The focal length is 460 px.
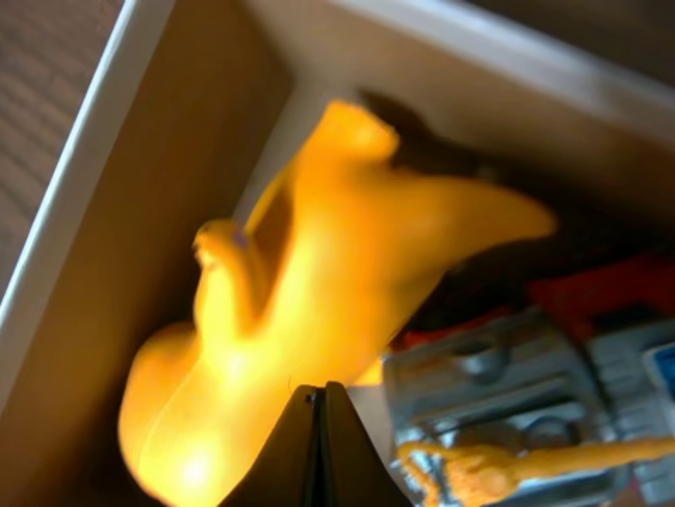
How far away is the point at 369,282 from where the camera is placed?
0.430 ft

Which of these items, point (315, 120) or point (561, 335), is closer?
point (561, 335)

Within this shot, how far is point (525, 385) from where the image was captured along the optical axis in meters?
0.122

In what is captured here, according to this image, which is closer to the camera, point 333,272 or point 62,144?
point 333,272

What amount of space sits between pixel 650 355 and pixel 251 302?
0.105 meters

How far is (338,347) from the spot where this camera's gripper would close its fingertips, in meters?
0.041

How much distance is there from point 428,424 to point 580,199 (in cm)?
10.1

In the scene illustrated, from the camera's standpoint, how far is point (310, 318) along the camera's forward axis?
0.433 feet

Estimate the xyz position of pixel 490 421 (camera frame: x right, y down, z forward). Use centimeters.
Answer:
(3.9, 4.4, 12.0)

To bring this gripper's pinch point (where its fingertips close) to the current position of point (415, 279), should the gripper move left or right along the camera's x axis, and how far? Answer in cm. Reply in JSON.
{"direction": "right", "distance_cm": 2.7}

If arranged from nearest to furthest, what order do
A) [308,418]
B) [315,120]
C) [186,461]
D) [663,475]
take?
[308,418], [663,475], [186,461], [315,120]

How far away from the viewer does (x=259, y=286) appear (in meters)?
0.130

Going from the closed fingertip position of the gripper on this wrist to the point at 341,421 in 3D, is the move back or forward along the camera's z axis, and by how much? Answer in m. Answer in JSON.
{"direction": "back", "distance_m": 0.018}

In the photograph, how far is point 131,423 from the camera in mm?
148

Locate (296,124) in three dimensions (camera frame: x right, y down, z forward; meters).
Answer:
(-0.017, -0.053, 0.185)

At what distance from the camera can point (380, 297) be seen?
134 mm

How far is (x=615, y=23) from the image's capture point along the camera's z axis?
0.553ft

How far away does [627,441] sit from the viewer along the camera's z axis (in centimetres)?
11.6

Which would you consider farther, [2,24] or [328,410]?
[2,24]

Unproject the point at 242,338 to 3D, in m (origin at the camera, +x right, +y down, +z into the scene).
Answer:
(-0.028, 0.025, 0.134)

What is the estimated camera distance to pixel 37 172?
0.201 m

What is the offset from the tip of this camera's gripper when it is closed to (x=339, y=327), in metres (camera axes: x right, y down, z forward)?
(0.005, -0.013, 0.038)

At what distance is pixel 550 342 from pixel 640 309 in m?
0.026

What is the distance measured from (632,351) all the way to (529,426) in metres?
0.032

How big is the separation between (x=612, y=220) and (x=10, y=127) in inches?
10.16

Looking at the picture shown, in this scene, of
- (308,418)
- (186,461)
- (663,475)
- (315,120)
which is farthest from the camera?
(315,120)
